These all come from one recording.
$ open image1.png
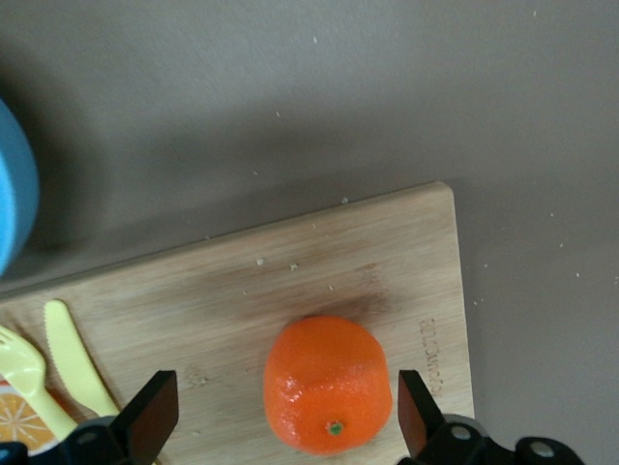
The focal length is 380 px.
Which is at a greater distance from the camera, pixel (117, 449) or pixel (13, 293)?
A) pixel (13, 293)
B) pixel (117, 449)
A) pixel (13, 293)
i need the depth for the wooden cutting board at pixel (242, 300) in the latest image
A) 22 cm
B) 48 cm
A) 22 cm
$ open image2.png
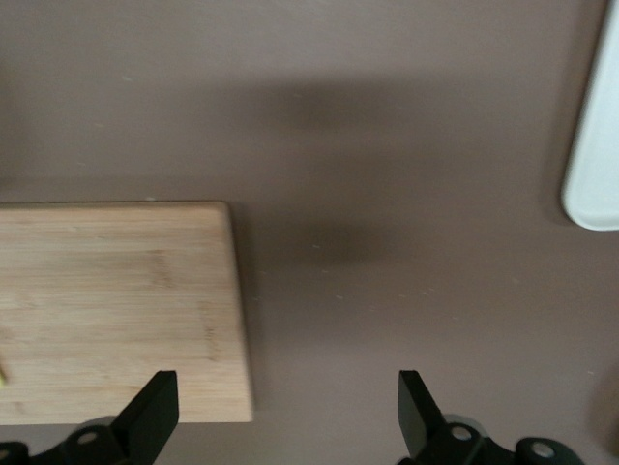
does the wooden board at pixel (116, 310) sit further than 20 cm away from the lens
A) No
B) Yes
B) Yes
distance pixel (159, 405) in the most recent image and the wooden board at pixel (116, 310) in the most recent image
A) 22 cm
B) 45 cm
A) 22 cm
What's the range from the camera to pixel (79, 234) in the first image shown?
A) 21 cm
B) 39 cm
A) 21 cm
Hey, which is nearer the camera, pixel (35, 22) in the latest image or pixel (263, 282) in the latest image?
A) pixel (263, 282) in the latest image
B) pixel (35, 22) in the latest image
B) pixel (35, 22) in the latest image
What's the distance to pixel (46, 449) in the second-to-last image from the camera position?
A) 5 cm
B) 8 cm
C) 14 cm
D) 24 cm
D) 24 cm
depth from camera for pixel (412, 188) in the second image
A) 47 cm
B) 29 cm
B) 29 cm
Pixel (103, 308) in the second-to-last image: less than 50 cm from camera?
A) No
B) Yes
B) Yes
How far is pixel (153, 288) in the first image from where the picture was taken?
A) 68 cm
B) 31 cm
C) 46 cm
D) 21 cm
D) 21 cm
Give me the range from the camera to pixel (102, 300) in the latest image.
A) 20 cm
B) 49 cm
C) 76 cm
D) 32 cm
D) 32 cm
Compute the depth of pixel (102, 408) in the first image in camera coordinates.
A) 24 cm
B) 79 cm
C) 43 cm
A) 24 cm
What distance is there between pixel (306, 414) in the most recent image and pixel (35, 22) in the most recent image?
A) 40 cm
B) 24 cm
A) 40 cm
